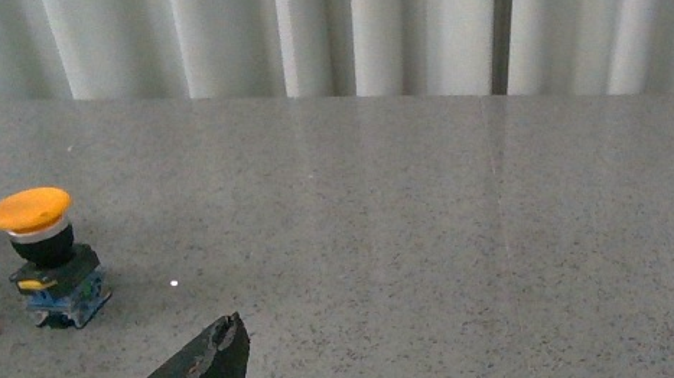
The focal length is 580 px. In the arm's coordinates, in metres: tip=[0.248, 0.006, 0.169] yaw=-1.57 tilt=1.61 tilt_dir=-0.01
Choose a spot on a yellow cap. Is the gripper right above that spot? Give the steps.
Yellow cap: pixel (28, 211)
Spot straight below the gripper: below the image
Offset right in the image ≈ -0.214 m
Offset up in the image ≈ 0.184 m
Image right, in the arm's axes = (cos(yaw), sin(yaw)) = (cos(-1.57), sin(-1.57)) = (0.001, -1.000)
Image up, in the arm's axes = (-sin(yaw), cos(yaw)) = (1.000, 0.001)
Move = offset right * image right + offset up * image up = -0.214 * (0.001, -1.000) + 0.184 * (1.000, 0.001) = (0.184, 0.214) m
New position = tip + move = (0.248, 0.006) + (0.184, 0.214) = (0.432, 0.220) m
Distance to move = sqrt(0.184^2 + 0.214^2) = 0.282 m
Lined up (within 0.02 m)? 0.282 >= 0.02, so no
